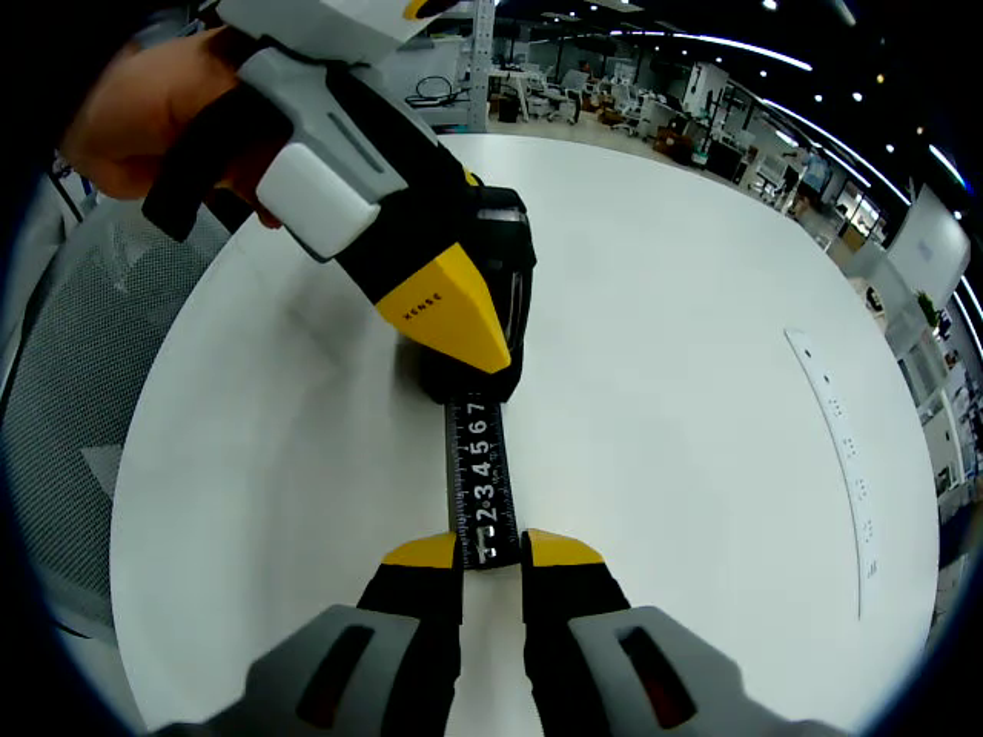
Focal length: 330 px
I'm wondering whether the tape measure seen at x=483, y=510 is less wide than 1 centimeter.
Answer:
No
